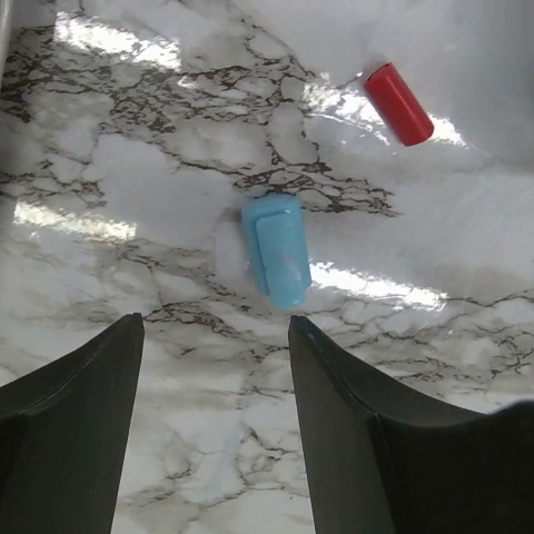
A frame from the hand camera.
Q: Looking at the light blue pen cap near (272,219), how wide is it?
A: 0.023 m
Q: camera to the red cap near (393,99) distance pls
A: 0.162 m
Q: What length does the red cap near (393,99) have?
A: 0.032 m
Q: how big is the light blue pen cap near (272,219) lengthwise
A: 0.047 m
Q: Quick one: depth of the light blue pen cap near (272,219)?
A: 0.171 m
